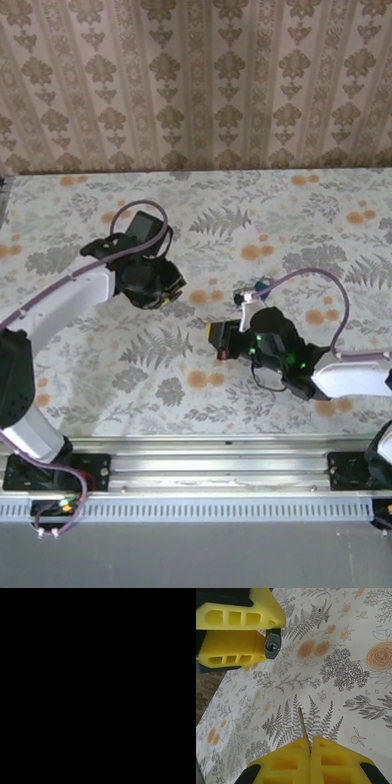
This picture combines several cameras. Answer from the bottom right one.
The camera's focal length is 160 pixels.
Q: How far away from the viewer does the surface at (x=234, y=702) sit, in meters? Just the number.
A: 0.416
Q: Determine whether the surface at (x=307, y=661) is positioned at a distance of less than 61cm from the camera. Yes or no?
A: Yes.
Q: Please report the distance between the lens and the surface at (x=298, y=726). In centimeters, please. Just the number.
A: 22.9
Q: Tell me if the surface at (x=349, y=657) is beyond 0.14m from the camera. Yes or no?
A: Yes.
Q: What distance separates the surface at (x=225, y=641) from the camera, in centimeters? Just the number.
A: 13.5
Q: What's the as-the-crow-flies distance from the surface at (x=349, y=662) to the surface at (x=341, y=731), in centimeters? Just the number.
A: 9.4
